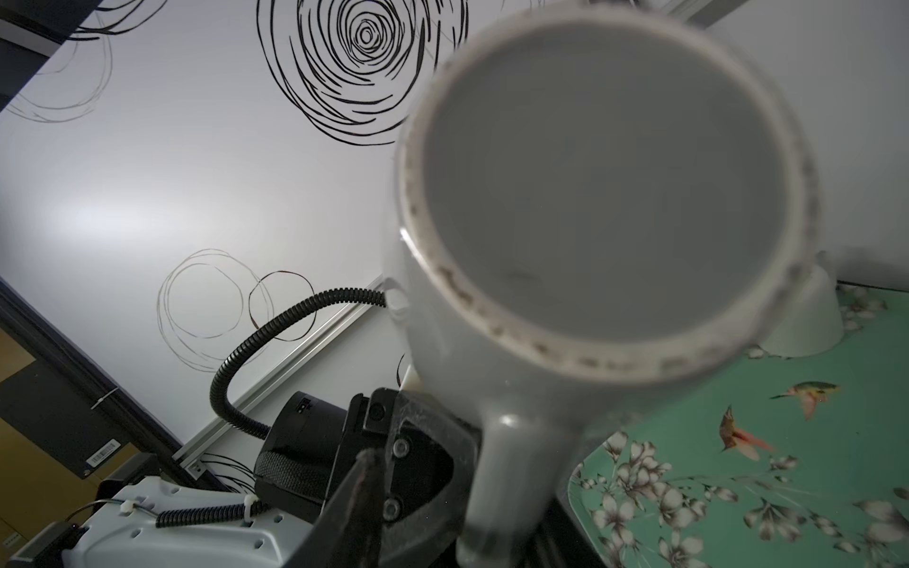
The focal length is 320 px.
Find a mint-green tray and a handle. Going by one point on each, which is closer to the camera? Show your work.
Mint-green tray: pixel (673, 501), depth ≈ 37.3 cm
Handle: pixel (528, 448), depth ≈ 5.8 cm
Comparison: 5.8 < 37.3
Closer: handle
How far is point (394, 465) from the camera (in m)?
0.136
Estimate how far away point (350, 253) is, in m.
0.535
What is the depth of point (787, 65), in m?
0.379
